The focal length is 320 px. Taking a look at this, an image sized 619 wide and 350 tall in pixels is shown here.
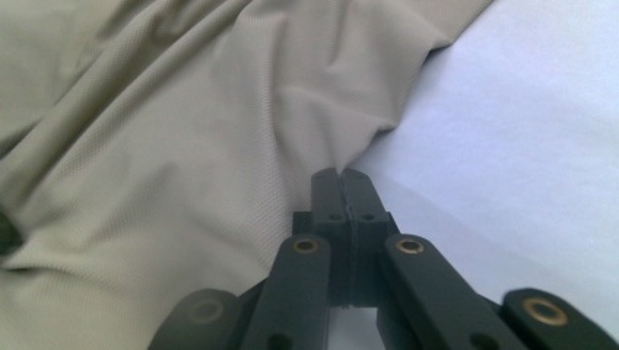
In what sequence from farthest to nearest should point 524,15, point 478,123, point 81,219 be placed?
point 524,15, point 478,123, point 81,219

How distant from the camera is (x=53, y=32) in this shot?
0.165 meters

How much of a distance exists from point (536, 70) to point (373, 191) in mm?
102

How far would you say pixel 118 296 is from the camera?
8.7 cm

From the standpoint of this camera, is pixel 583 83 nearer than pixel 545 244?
No

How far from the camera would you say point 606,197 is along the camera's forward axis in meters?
0.107

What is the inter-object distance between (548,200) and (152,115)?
145 millimetres

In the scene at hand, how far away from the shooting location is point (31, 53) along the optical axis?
0.161m

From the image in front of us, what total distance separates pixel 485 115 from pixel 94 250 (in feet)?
0.474

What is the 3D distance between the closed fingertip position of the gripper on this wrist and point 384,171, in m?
0.021

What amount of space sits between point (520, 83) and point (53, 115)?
184 millimetres

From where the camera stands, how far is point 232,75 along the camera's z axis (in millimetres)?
121

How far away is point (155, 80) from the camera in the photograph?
128mm

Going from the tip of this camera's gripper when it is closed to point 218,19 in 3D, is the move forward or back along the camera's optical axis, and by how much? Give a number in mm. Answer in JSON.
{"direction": "forward", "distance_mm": 35}

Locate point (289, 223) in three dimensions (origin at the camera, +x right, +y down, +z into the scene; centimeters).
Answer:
(-0.5, 1.4, 8.9)

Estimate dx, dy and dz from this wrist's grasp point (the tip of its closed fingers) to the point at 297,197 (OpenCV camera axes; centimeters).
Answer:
(-1.2, 0.0, -1.7)

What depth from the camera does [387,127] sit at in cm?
10.9

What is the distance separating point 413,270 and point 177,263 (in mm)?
65

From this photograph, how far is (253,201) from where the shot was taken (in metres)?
0.090

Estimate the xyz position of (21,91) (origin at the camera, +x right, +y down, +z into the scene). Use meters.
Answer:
(-0.133, -0.039, 0.146)

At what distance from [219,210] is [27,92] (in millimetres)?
125

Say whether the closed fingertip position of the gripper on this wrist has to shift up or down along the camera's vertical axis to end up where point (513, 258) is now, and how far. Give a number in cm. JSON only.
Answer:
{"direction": "down", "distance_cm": 2.1}

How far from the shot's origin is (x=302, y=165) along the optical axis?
0.325 feet

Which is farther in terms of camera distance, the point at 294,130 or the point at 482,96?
the point at 482,96

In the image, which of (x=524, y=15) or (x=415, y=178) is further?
(x=524, y=15)

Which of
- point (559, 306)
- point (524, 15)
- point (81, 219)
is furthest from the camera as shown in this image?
point (524, 15)

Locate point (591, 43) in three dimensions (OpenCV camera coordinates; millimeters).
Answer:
(121, -56, 135)
